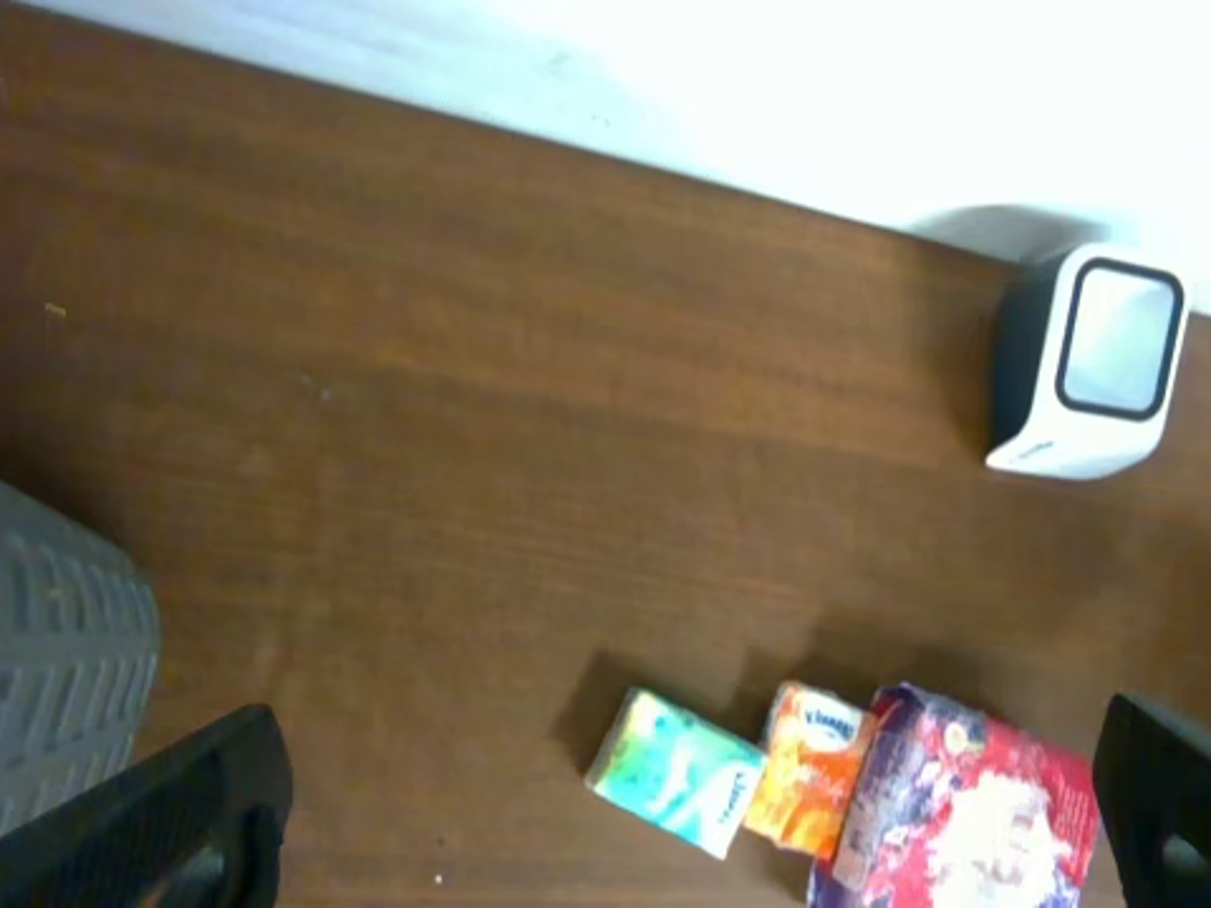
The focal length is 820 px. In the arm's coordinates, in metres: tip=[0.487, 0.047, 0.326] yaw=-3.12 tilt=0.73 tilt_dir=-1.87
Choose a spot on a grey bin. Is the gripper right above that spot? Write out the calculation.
Grey bin: at (21, 601)
Spot straight below the gripper: (517, 669)
Offset right in the image ≈ -0.142 m
Offset up in the image ≈ 0.021 m
Image right, in the arm's axes = (cos(yaw), sin(yaw)) = (cos(-3.12), sin(-3.12)) = (-1.000, -0.022)
Image up, in the arm's axes = (-sin(yaw), cos(yaw)) = (0.022, -1.000)
Move = offset right × image right + offset up × image up = -0.142 × (-1.000, -0.022) + 0.021 × (0.022, -1.000) = (0.142, -0.018) m
New position = tip + move = (0.487, 0.047) + (0.142, -0.018) = (0.629, 0.029) m
Length of the move = √(0.142² + (-0.018)²) = 0.143 m
Lined up (within 0.02 m)? 0.143 ≥ 0.02, so no
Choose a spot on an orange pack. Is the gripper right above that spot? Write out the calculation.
Orange pack: at (816, 742)
Spot straight below the gripper: (517, 669)
Offset right in the image ≈ 0.151 m
Offset up in the image ≈ -0.036 m
Image right, in the arm's axes = (cos(yaw), sin(yaw)) = (cos(-3.12), sin(-3.12)) = (-1.000, -0.022)
Image up, in the arm's axes = (-sin(yaw), cos(yaw)) = (0.022, -1.000)
Move = offset right × image right + offset up × image up = 0.151 × (-1.000, -0.022) + (-0.036) × (0.022, -1.000) = (-0.152, 0.033) m
New position = tip + move = (0.487, 0.047) + (-0.152, 0.033) = (0.335, 0.080) m
Length of the move = √((-0.152)² + 0.033²) = 0.156 m
Lined up (within 0.02 m)? 0.156 ≥ 0.02, so no
